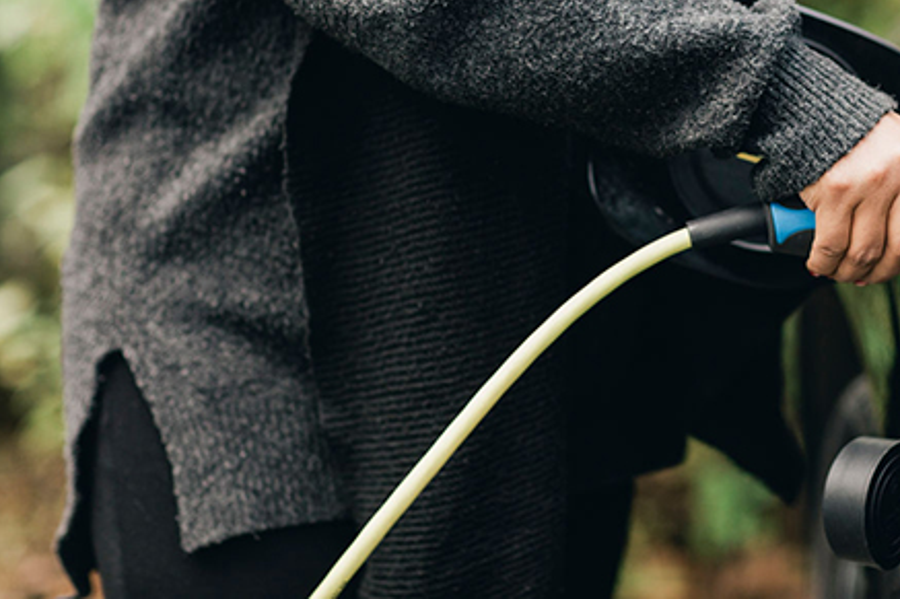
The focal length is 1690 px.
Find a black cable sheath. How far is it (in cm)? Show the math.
Pixel: (728, 225)
Opposite edges: (690, 235), (765, 217)
Size in pixels = √((765 - 690)² + (235 - 217)²) = 77 px
Physical size ≈ 5.2 cm
Distance from the camera = focal length × physical size / size in pixels = 1690 × 5.2 / 77 = 114.1 cm
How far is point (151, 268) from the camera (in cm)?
126.2
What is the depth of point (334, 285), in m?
1.247
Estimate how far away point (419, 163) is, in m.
1.218
